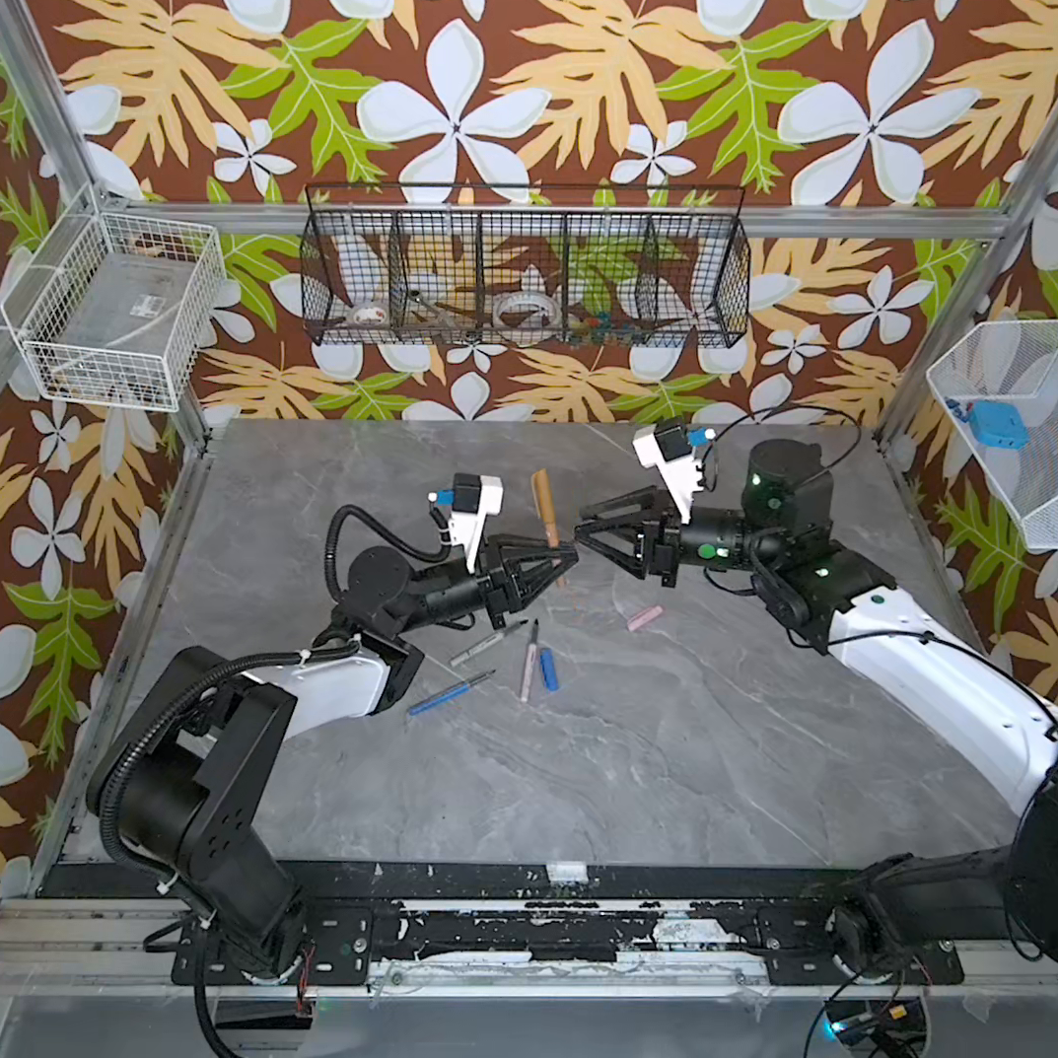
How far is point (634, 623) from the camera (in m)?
0.99
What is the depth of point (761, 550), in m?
0.65
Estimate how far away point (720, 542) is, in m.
0.66
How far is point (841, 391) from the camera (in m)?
1.21
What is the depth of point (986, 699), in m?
0.48
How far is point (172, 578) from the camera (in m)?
1.06
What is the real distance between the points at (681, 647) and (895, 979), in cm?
41.1
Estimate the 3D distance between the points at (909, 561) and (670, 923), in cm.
63.1
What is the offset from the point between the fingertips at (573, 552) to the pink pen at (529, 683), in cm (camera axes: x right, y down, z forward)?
-3.9, 18.4, 20.2
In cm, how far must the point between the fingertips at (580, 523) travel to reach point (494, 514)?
8.9
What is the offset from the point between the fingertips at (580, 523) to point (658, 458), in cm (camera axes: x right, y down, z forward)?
6.3, -5.9, -6.8
